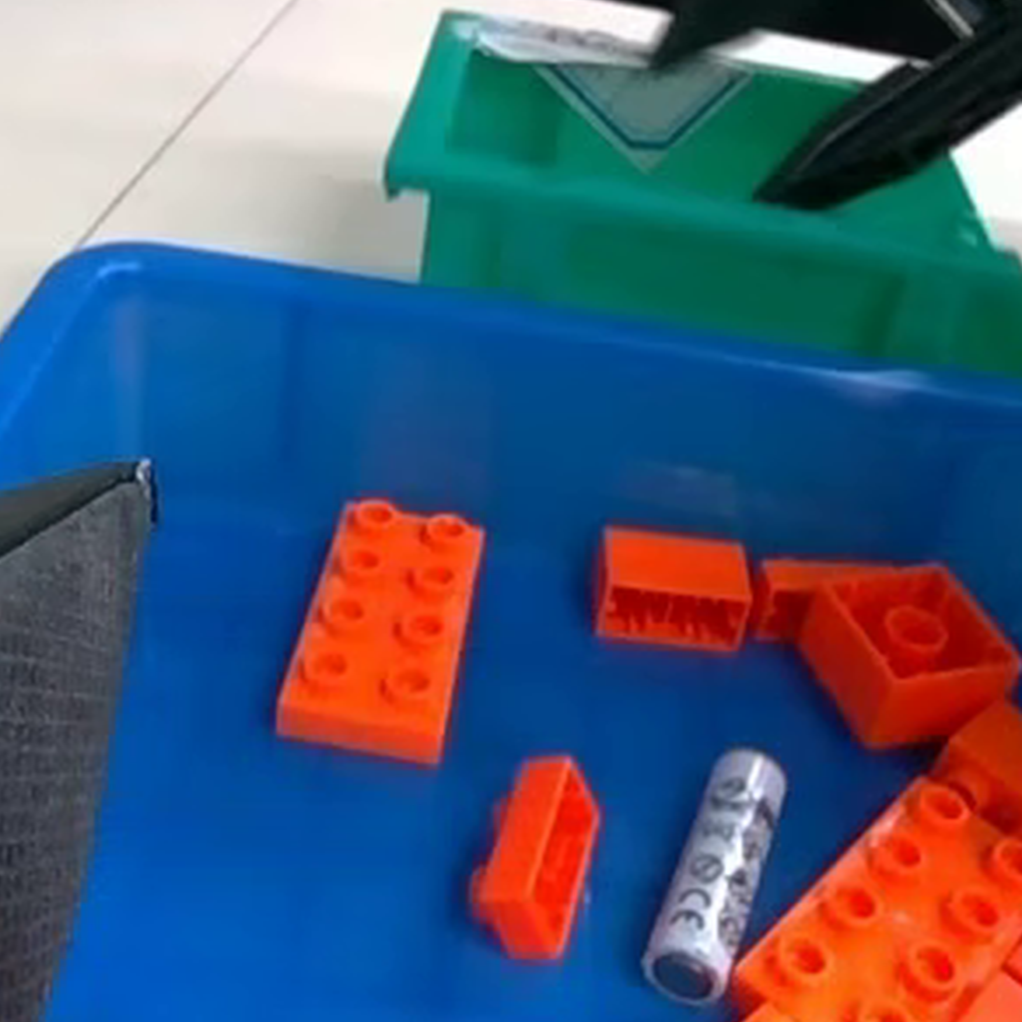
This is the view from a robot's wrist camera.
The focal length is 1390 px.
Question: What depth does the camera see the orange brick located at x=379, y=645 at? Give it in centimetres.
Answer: 26.4 cm

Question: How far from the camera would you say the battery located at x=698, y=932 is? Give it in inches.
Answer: 8.6 in

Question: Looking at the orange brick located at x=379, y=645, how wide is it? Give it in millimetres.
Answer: 30 mm

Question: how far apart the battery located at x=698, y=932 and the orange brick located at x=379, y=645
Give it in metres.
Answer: 0.081 m

